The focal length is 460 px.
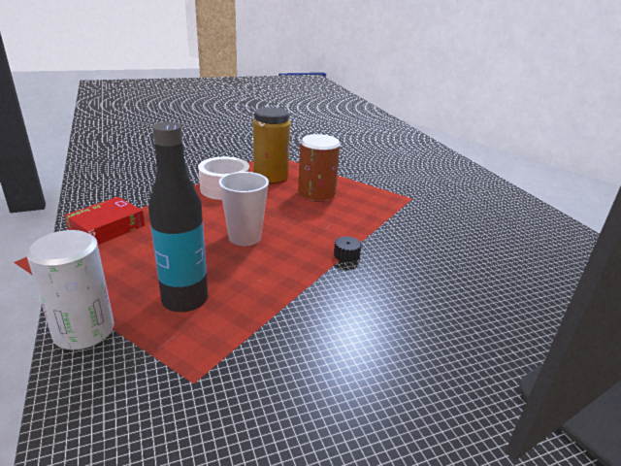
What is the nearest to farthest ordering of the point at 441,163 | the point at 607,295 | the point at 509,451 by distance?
the point at 607,295 → the point at 509,451 → the point at 441,163

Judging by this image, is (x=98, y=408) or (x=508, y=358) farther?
(x=508, y=358)

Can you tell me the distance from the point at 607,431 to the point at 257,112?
719mm

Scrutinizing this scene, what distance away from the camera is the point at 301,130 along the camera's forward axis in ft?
4.06

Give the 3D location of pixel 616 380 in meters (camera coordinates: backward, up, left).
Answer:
(-0.357, -0.115, -0.239)

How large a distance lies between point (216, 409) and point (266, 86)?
4.514 feet

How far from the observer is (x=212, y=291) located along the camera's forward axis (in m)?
0.62

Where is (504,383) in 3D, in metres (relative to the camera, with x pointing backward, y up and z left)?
(-0.508, -0.167, -0.215)

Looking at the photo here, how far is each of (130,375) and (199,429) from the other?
0.11 meters

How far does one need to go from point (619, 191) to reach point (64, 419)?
483mm

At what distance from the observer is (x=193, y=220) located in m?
0.53

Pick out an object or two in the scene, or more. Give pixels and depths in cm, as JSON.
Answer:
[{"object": "gear", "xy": [347, 249], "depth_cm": 68.8}, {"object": "can", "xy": [72, 288], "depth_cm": 47.3}, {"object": "bottle", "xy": [177, 225], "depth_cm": 51.8}, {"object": "cup", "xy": [244, 206], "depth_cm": 67.8}]

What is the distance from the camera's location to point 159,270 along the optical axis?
1.828 feet

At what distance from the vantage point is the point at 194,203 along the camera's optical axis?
52.4 cm

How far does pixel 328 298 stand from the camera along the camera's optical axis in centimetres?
62.1

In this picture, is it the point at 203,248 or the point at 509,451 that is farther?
the point at 203,248

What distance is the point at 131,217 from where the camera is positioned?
731mm

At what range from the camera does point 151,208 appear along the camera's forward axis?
516mm
